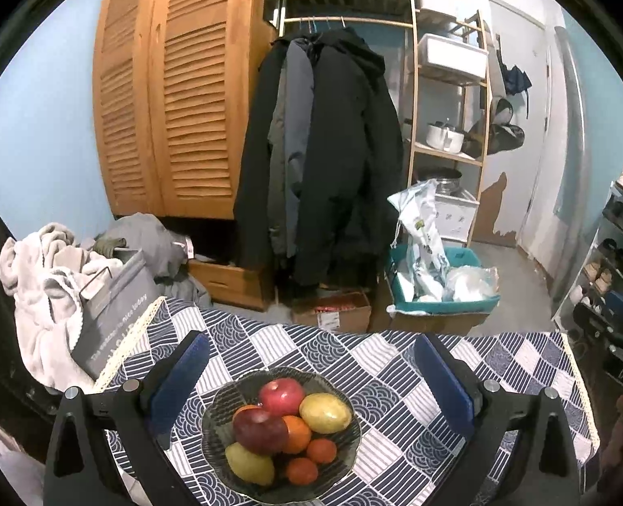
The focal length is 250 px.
depth of the checked tablecloth at (393, 376) ... 39.4 cm.
point (126, 193) depth estimate ... 81.9 cm.
more remote of the bowl at (281, 435) and point (454, 95) ... Point (454, 95).
